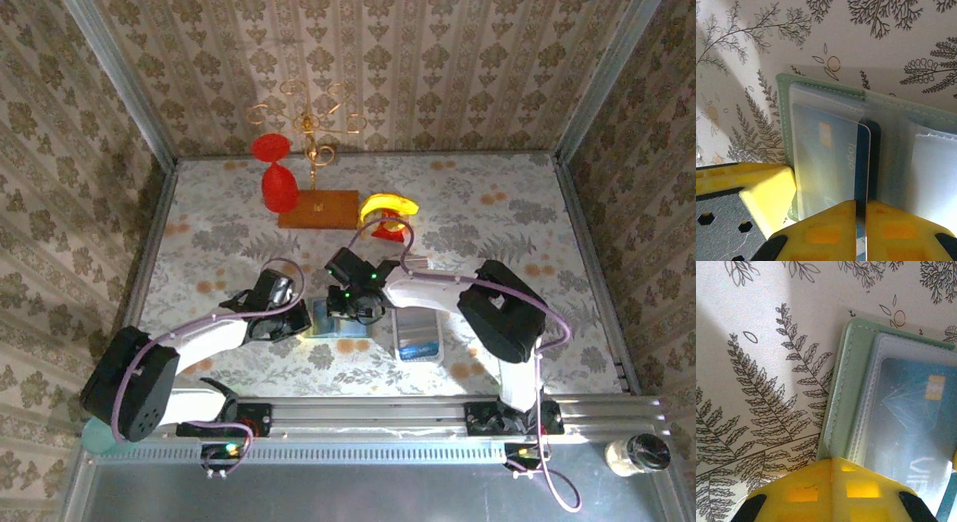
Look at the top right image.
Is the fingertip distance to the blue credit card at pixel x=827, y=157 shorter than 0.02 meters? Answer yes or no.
no
